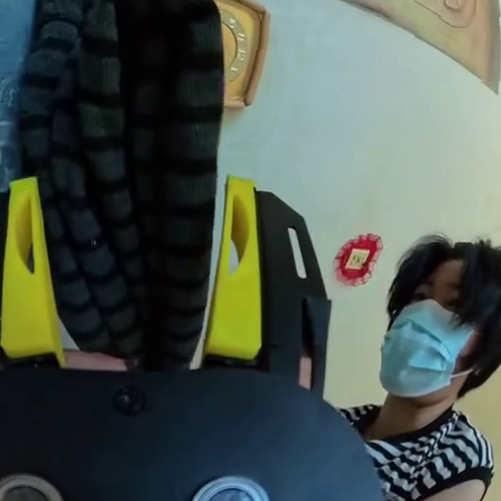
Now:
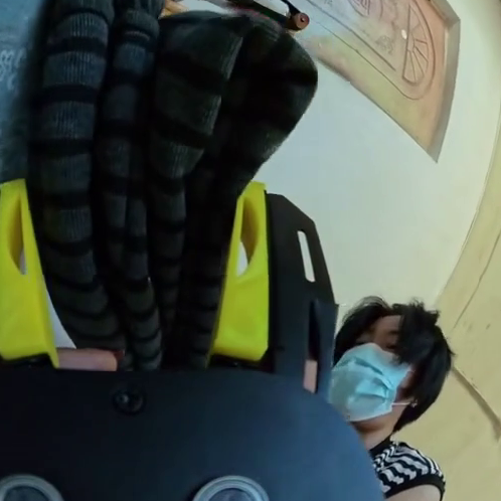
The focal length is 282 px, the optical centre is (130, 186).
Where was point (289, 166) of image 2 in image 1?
[343, 119]
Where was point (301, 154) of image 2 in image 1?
[353, 105]
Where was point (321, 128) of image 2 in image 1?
[370, 74]
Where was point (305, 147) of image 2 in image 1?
[356, 97]
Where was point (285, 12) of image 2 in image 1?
out of view
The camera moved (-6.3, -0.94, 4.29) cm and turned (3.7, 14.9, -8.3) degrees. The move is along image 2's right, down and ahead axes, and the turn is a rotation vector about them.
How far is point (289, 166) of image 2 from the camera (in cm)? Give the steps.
Same point in image 1: (343, 119)
Lens distortion: too large to triangulate
Depth by eye ≈ 111.7 cm
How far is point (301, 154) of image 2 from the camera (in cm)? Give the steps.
Same point in image 1: (353, 105)
Lens distortion: too large to triangulate
Depth by eye ≈ 110.8 cm
